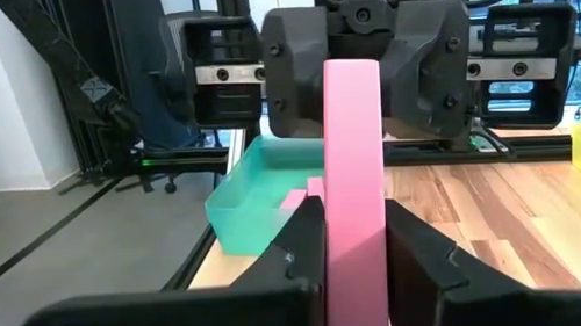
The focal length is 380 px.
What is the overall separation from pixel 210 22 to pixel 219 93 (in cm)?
3.6

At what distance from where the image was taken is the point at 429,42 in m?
0.14

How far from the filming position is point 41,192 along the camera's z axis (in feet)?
9.82

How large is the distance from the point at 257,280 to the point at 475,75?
0.14 m

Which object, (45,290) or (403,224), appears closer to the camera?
(403,224)

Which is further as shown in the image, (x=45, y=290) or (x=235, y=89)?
(x=45, y=290)

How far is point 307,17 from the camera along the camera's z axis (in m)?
0.16

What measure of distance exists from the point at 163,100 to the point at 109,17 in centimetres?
57.6

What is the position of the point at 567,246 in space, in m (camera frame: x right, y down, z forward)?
(0.316, 0.096, 0.400)

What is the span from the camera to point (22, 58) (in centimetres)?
279.4

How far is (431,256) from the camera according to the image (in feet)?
0.23

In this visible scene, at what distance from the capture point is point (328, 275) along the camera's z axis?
0.06 m

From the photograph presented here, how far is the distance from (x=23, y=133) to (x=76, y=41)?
877 millimetres

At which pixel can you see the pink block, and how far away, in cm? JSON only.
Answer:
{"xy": [352, 139], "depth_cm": 9.1}

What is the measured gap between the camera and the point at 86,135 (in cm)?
313.2

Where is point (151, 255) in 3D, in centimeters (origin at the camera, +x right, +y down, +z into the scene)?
(-70.1, 47.2, 201.9)

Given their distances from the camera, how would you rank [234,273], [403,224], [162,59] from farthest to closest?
1. [162,59]
2. [234,273]
3. [403,224]

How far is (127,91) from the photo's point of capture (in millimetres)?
2447
